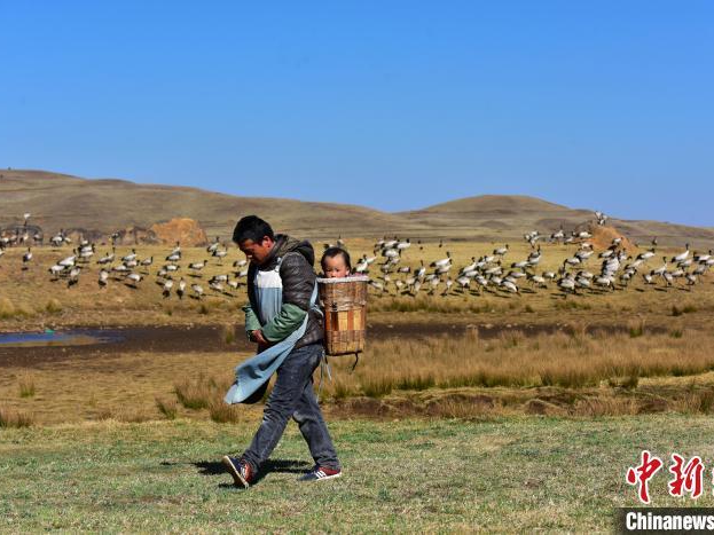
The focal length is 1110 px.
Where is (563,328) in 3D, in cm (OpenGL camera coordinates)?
(730, -215, -3935)

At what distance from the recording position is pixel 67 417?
19661mm

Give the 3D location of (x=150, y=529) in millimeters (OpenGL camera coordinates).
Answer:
(-1657, -2109, -8975)

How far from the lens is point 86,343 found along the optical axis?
1359 inches

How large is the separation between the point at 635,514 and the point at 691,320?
34862 millimetres

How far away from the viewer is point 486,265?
57.4 m

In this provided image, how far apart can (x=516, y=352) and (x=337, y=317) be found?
17.1m

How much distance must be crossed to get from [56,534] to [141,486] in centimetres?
230

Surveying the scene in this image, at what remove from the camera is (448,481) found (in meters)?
10.8

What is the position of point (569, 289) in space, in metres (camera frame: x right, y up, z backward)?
(9.67, -0.99, -50.72)

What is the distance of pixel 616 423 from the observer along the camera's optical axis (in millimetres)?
16499

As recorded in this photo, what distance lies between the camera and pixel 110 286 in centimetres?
4789

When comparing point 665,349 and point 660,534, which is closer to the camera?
point 660,534

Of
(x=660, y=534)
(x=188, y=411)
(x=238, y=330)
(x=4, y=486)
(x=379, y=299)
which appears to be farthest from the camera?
(x=379, y=299)

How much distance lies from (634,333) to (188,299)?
66.0ft

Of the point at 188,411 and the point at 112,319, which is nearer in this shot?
the point at 188,411

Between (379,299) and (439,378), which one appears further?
(379,299)

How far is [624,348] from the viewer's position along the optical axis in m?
27.5

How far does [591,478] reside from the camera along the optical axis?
1071cm

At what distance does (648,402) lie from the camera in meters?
19.1

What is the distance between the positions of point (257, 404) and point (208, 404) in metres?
0.97

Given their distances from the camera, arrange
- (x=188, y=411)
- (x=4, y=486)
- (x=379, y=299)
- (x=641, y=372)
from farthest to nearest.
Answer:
(x=379, y=299), (x=641, y=372), (x=188, y=411), (x=4, y=486)

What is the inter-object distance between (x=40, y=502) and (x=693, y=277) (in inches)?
1840
